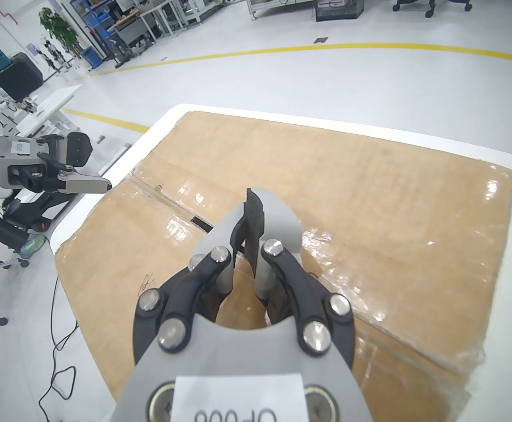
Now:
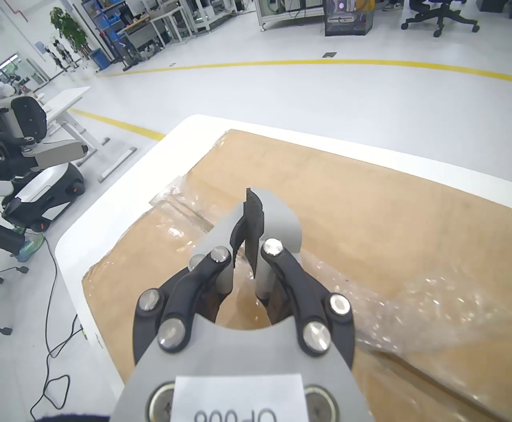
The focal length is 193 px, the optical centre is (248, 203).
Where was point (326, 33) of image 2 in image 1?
[317, 19]
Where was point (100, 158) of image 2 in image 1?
[96, 156]
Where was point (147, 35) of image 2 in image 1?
[138, 30]
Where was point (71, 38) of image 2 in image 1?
[61, 38]
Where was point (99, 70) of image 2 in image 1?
[91, 69]
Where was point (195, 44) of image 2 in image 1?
[186, 37]
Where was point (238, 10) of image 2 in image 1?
[228, 0]
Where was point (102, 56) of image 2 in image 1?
[93, 54]
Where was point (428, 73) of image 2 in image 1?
[420, 54]
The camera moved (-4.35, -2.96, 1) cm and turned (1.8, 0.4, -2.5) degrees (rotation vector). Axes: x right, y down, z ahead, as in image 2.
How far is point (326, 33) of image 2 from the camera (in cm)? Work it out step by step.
Match in image 1: (317, 19)
Lens distortion: too large to triangulate
Estimated depth ~ 206.5 cm
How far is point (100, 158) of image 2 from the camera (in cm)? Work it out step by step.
Match in image 1: (96, 156)
Lens distortion: small
Corrected for the turn = (96, 156) rotated by (-1.8, -0.4, 2.5) degrees = (97, 156)
Parallax in x = 97 - 100 = -3 px, too small to triangulate
Estimated depth ~ 209.0 cm
